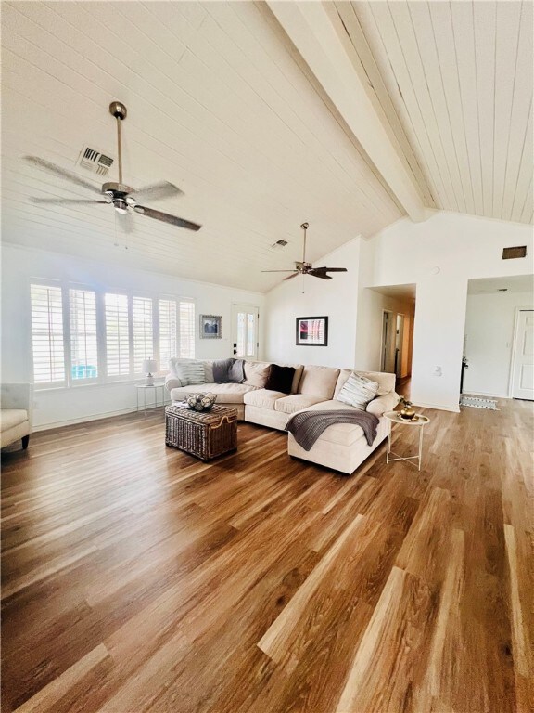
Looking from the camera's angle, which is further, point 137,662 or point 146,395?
point 146,395

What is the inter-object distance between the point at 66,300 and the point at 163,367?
1889mm

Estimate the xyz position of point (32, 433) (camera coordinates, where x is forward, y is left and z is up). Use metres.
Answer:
(3.81, 3.19, -1.04)

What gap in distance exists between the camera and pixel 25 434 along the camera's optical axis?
3.23 m

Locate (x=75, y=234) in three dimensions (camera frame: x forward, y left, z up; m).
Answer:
(3.74, 2.56, 1.63)

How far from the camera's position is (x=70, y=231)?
12.1ft

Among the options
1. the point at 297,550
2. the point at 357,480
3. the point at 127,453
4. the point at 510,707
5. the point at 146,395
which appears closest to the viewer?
the point at 510,707

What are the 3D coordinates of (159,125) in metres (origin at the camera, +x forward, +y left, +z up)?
(2.60, 0.99, 2.14)

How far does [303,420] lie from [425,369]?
3.61 metres

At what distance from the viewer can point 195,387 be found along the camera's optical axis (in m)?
4.64

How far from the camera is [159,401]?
5.35 metres

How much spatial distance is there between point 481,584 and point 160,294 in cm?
548

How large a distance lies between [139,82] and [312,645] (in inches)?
149

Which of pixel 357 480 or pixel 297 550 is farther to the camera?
pixel 357 480

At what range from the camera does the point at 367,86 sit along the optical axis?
249 cm

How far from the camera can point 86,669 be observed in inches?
46.1

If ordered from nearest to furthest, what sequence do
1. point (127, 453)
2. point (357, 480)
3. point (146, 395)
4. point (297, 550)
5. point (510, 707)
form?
point (510, 707) < point (297, 550) < point (357, 480) < point (127, 453) < point (146, 395)

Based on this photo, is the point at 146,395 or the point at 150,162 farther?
the point at 146,395

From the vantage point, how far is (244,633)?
1.32m

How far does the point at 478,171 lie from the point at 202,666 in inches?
191

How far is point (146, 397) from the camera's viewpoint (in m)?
5.13

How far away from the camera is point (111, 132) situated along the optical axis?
2.52 metres

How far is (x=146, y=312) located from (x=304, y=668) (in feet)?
16.4
